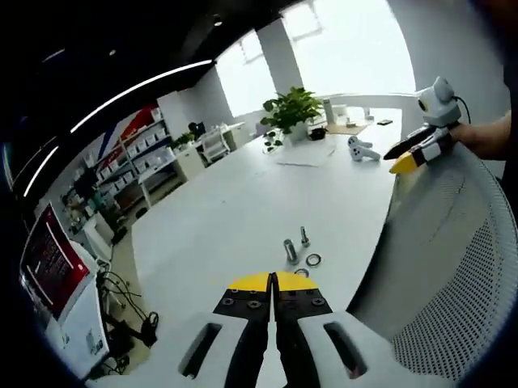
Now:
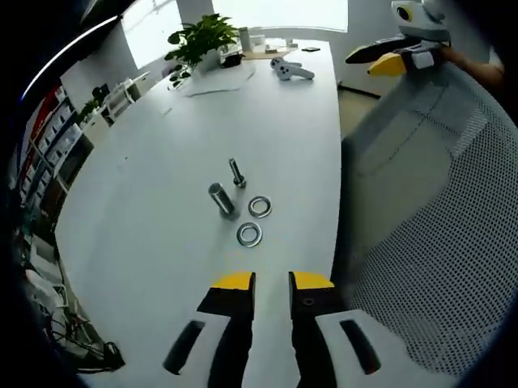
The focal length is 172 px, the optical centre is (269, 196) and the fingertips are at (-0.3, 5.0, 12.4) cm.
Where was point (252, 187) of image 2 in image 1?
[312, 247]
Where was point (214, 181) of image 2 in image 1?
[287, 238]
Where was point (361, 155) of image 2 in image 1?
[399, 234]
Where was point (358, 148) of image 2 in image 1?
[398, 228]
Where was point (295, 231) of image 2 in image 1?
[331, 280]
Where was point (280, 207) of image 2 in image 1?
[327, 262]
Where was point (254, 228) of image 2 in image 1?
[306, 272]
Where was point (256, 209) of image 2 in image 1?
[311, 261]
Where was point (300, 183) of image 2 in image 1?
[345, 250]
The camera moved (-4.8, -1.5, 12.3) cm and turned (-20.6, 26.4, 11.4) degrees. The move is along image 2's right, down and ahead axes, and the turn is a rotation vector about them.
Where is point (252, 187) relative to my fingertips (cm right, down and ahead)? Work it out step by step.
Match in image 1: (312, 247)
Lens distortion: too large to triangulate
Estimated depth: about 28.2 cm
Right of the camera = (x - centre x) * depth / focal length = (252 - 269) * 28.2 / 172 = -2.8 cm
Down from the camera = (y - centre y) * depth / focal length = (187 - 196) * 28.2 / 172 = -1.5 cm
From the fingertips = (right, down, depth) - fingertips = (-2.8, -1.5, 28.2) - (-0.3, 5.0, 12.4) = (-2.5, -6.5, 15.8) cm
Would the fingertips close on that exact spot? no
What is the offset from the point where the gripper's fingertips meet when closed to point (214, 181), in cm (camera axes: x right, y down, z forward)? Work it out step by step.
Match in image 1: (287, 238)
Lens distortion: small
With the camera's turn undone = (287, 238) rotated by (20.6, -26.4, -11.4) degrees = (207, 179)
Shift in x = 207 - 214 = -7 px, too small to triangulate
Estimated depth: about 29.7 cm
Right of the camera: about -9.9 cm
Down from the camera: about -2.7 cm
From the fingertips = (right, down, depth) - fingertips = (-9.9, -2.7, 29.7) - (-0.3, 5.0, 12.4) = (-9.6, -7.7, 17.3) cm
Would the fingertips close on that exact spot? no
